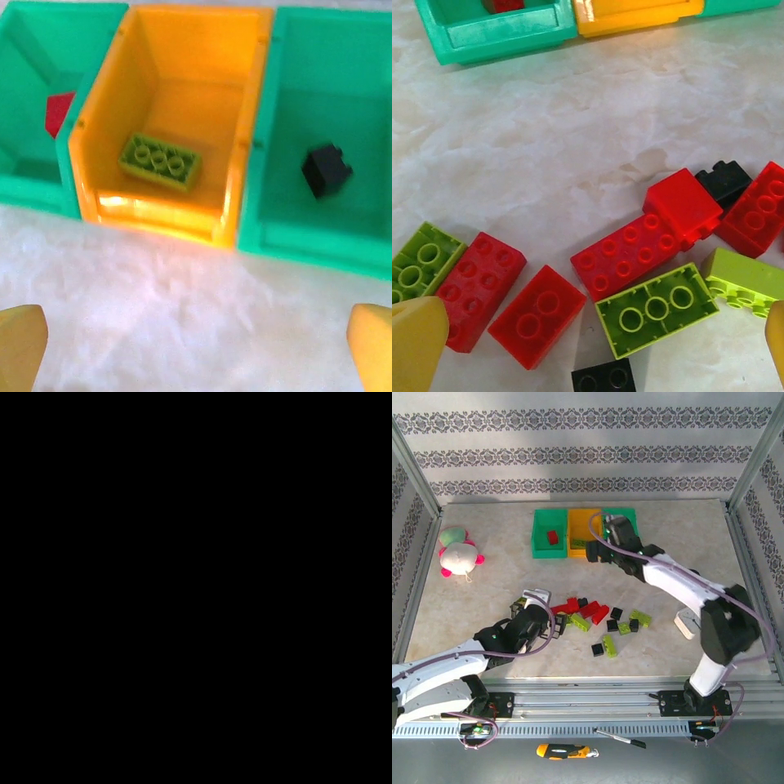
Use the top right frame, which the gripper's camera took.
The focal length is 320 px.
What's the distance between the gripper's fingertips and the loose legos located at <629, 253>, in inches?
4.1
